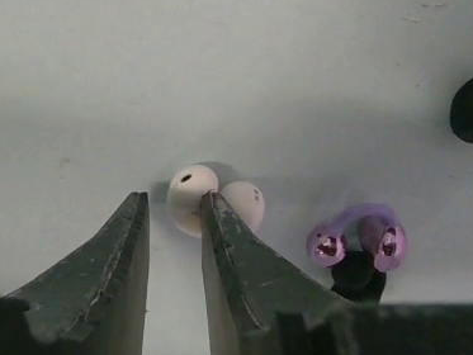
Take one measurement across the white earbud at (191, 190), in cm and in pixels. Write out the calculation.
True span ≈ 2.0 cm
Opposite edges: (178, 227), (201, 165)
Apparent span = sqrt((201 - 178)^2 + (227 - 165)^2) = 66 px
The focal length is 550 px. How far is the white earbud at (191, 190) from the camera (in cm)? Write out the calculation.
Depth = focal length * true span / apparent span = 550 * 2.0 / 66 = 16.7 cm
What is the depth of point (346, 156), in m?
0.164
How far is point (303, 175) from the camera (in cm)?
16.4
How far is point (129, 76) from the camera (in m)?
0.136
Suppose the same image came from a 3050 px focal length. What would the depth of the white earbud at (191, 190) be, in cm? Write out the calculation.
Depth = focal length * true span / apparent span = 3050 * 2.0 / 66 = 92.4 cm
